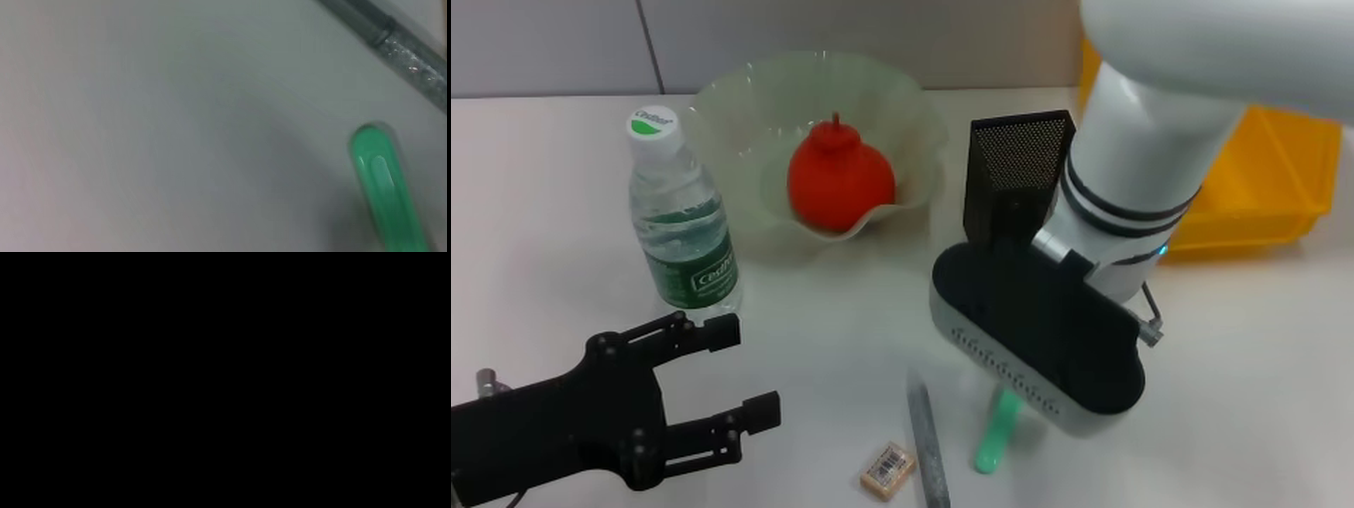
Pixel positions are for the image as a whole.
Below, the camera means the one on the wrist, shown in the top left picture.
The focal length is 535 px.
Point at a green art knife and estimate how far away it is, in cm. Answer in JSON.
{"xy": [391, 202], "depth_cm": 20.0}
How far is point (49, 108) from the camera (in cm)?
19.1
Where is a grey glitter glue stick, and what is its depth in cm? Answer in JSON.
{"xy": [431, 83], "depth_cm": 19.7}
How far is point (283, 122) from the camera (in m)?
0.202
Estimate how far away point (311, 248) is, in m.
0.205
